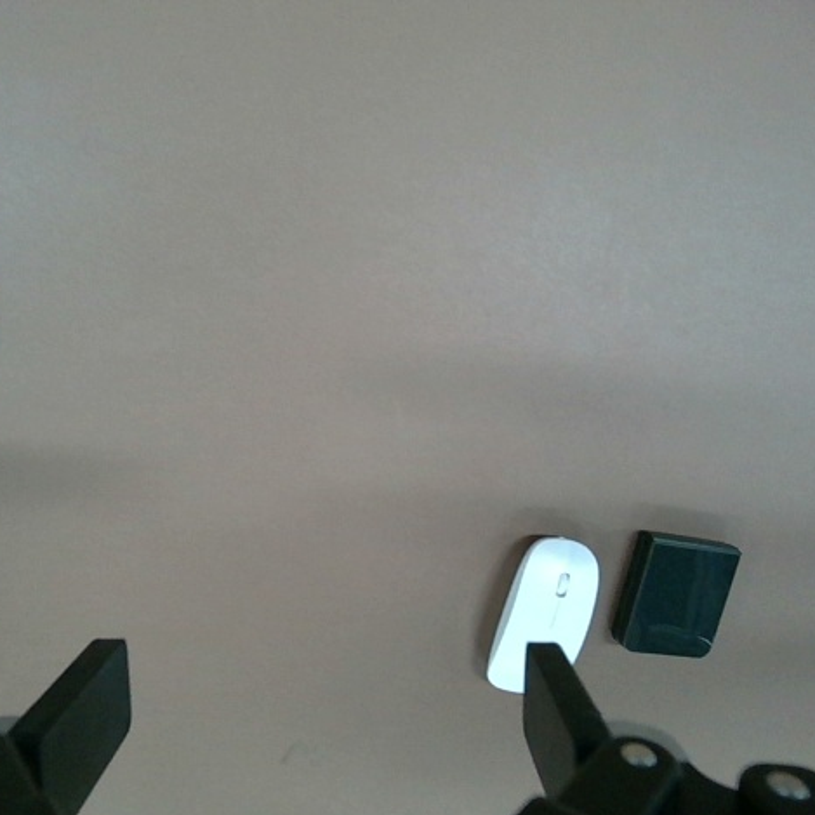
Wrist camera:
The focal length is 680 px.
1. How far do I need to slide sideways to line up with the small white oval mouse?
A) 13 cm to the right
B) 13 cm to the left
A
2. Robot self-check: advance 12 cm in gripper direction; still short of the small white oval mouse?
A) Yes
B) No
A
